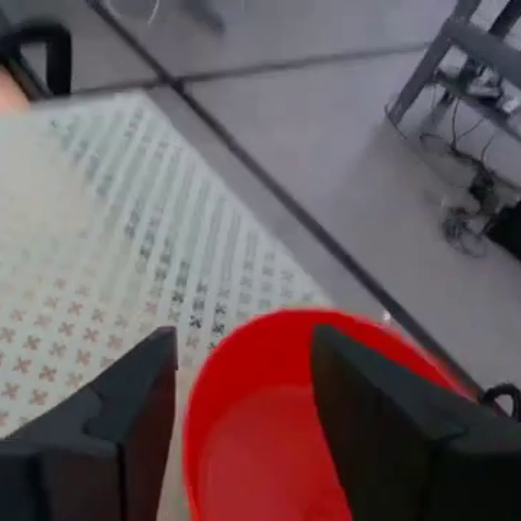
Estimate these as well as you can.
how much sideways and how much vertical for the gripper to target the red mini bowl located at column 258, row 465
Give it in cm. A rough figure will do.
right 2 and down 9
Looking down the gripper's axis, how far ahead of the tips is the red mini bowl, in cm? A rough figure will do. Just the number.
6
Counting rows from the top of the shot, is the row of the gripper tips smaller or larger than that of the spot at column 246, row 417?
smaller
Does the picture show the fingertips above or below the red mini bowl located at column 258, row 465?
above
